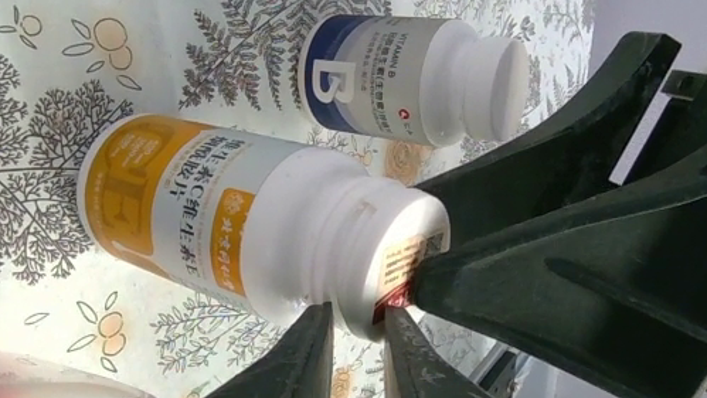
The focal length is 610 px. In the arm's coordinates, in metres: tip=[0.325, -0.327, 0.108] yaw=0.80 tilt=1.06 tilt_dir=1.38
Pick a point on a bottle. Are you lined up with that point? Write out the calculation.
Bottle: pixel (241, 213)
Going straight down, the gripper lands at: (353, 318)
Error right in the image: about -0.007 m
Error up in the image: about 0.024 m
Image right, in the arm's axes = (cos(yaw), sin(yaw)) = (cos(0.80), sin(0.80)) = (0.697, 0.717)
Image up, in the arm's axes = (-sin(yaw), cos(yaw)) = (-0.717, 0.697)
Move = error right * image right + error up * image up = -0.007 * (0.697, 0.717) + 0.024 * (-0.717, 0.697) = (-0.022, 0.012) m
Goal = tip + move = (0.325, -0.327) + (-0.022, 0.012) = (0.303, -0.315) m
Distance to move = sqrt((-0.022)^2 + 0.012^2) = 0.025 m
Lined up (within 0.02 m)? 0.025 >= 0.02, so no
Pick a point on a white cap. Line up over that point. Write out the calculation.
White cap: pixel (495, 54)
Going straight down, the gripper lands at: (353, 318)
Error right in the image: about 0.110 m
Error up in the image: about 0.055 m
Image right, in the arm's axes = (cos(yaw), sin(yaw)) = (cos(0.80), sin(0.80)) = (0.697, 0.717)
Image up, in the arm's axes = (-sin(yaw), cos(yaw)) = (-0.717, 0.697)
Move = error right * image right + error up * image up = 0.110 * (0.697, 0.717) + 0.055 * (-0.717, 0.697) = (0.037, 0.117) m
Goal = tip + move = (0.325, -0.327) + (0.037, 0.117) = (0.362, -0.210) m
Distance to move = sqrt(0.037^2 + 0.117^2) = 0.123 m
Lined up already (within 0.02 m)? 0.123 >= 0.02, so no
